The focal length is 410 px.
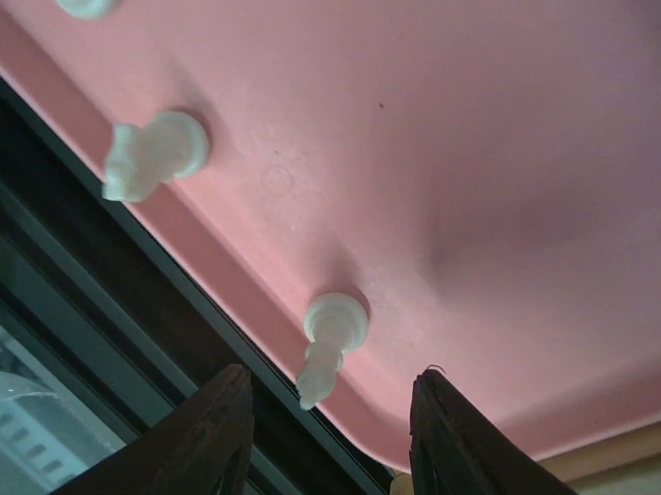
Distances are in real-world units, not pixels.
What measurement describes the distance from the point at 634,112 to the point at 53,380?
0.723ft

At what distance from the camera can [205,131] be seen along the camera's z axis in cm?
11.0

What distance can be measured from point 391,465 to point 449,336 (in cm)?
4.8

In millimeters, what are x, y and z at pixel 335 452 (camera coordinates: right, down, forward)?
(2, 94, 184)

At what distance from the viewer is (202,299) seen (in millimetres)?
164

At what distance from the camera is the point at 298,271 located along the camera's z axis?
0.399ft

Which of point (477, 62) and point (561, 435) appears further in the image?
point (561, 435)

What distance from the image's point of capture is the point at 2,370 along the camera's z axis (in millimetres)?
172

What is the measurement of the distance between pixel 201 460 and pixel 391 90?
86mm

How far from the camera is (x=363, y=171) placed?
0.106 m

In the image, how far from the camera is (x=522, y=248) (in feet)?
0.345

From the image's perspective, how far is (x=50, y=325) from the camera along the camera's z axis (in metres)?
0.160

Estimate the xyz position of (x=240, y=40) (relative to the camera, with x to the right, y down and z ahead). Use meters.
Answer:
(-0.022, -0.051, 0.099)

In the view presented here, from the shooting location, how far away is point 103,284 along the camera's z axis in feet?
0.487

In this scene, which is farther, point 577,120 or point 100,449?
point 100,449

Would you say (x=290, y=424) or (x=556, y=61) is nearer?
(x=556, y=61)

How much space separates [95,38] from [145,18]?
0.016m
